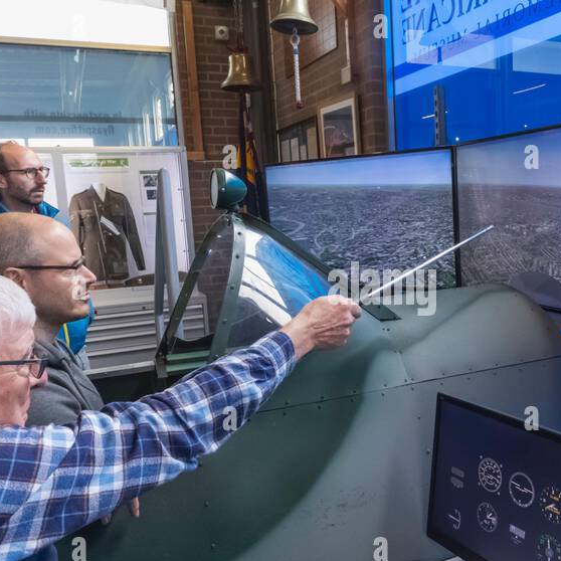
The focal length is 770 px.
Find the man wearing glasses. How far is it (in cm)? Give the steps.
Pixel: (53, 304)
Opposite edges: (16, 212), (108, 521)
Apparent size = √((108 - 16)² + (521 - 212)²) = 322 px
True size ≈ 67.5 cm
Distance from the camera = focal length · true size / apparent size = 770 · 67.5 / 322 = 161.4 cm
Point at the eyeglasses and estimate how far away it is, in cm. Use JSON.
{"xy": [29, 363], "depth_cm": 108.7}
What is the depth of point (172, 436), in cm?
109.9
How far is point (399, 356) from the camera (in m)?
1.584
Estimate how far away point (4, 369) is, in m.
1.069
